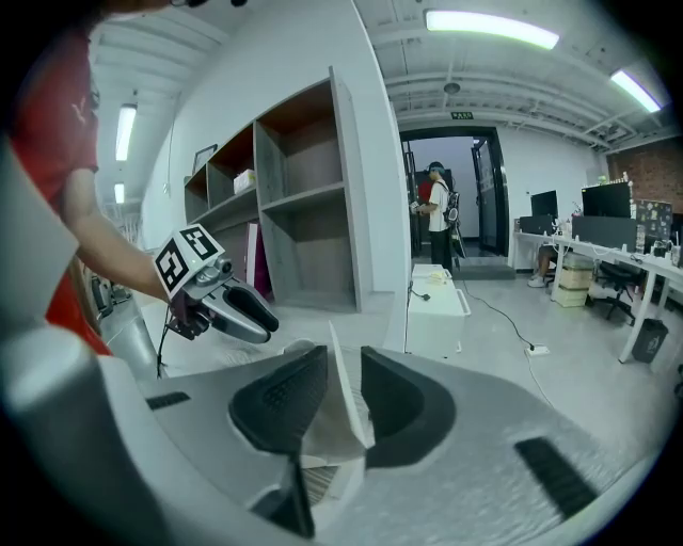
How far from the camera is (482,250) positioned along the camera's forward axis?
9.203 feet

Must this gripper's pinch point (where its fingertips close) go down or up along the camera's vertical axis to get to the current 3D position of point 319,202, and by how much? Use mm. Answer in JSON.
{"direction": "up", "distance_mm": 233}

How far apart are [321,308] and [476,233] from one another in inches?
155.57

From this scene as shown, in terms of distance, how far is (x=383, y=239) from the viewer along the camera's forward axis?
1.428ft

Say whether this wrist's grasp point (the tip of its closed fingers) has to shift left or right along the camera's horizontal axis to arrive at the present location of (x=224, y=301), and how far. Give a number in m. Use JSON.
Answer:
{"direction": "left", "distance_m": 0.156}

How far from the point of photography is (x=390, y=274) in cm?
45.5

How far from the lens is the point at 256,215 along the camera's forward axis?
1.859ft

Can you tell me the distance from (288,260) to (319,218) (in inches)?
6.66

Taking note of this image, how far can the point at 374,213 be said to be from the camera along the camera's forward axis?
0.43m

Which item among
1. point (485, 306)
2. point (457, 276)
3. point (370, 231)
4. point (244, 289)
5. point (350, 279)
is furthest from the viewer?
point (457, 276)

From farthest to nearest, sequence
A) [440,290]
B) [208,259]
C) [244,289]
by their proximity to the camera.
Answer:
1. [440,290]
2. [244,289]
3. [208,259]

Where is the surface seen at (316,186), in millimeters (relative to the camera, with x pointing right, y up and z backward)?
(-84, 255, -457)

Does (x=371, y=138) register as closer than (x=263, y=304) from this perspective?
No

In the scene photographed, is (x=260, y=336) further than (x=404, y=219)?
No

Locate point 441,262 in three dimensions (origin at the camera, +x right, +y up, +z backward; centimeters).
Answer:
(137.9, 9.0, -208.1)

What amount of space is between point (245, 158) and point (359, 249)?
62.5 centimetres

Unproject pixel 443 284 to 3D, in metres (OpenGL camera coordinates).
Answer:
(0.615, -0.093, -0.902)

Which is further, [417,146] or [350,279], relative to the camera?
[417,146]

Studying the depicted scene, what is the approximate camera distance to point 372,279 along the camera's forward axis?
46.9cm

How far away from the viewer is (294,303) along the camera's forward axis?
1.484 ft

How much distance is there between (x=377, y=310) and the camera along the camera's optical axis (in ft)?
1.20

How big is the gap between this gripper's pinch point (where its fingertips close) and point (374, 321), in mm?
233

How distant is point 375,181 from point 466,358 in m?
1.38

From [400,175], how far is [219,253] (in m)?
0.48

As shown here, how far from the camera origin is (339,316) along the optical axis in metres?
0.36

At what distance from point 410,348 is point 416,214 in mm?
2039

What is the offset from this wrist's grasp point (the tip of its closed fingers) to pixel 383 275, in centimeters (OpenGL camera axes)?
(12.3, 3.4, -35.5)
